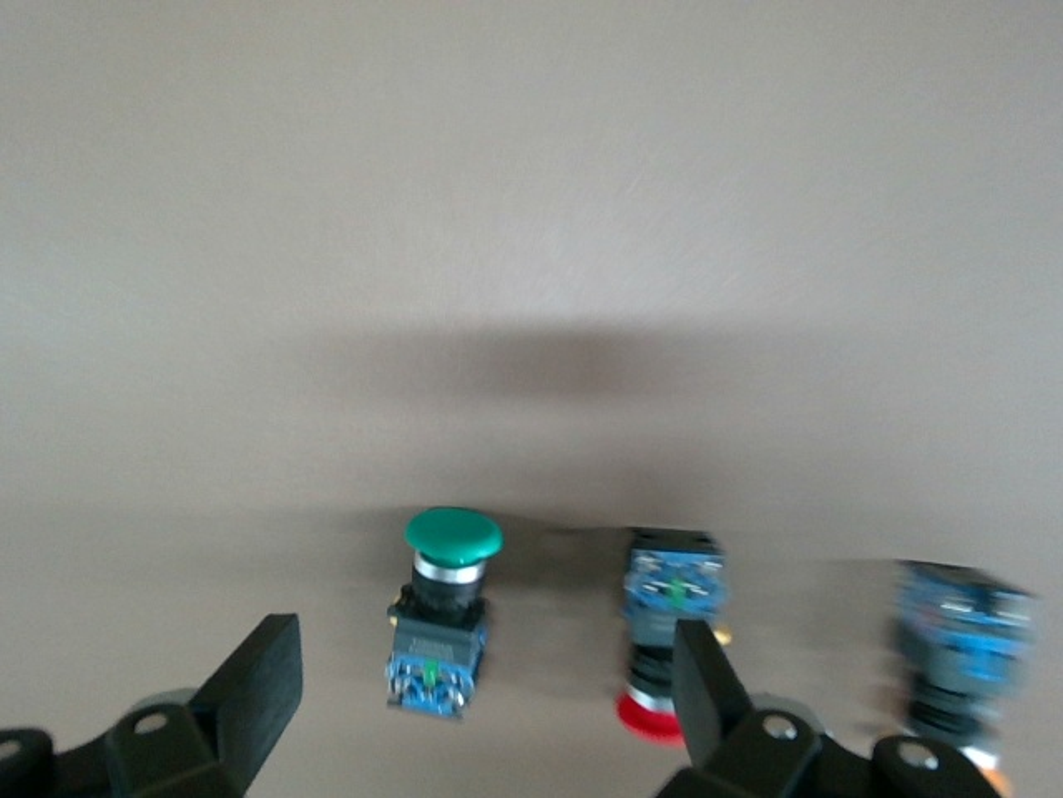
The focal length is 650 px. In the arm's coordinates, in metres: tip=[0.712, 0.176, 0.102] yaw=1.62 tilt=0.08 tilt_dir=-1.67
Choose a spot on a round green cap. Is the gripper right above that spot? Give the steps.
Round green cap: at (452, 536)
Going straight down, the gripper lands at: (529, 516)
Error right in the image ≈ -0.028 m
Error up in the image ≈ -0.002 m
Image right, in the arm's axes = (cos(yaw), sin(yaw)) = (cos(1.62), sin(1.62)) = (-0.049, 0.999)
Image up, in the arm's axes = (-sin(yaw), cos(yaw)) = (-0.999, -0.049)
Move = error right × image right + error up × image up = -0.028 × (-0.049, 0.999) + (-0.002) × (-0.999, -0.049) = (0.003, -0.028) m
New position = tip + move = (0.712, 0.176) + (0.003, -0.028) = (0.715, 0.148) m
Length of the move = √(0.003² + (-0.028)²) = 0.028 m
Lined up (within 0.02 m)? 0.028 ≥ 0.02, so no
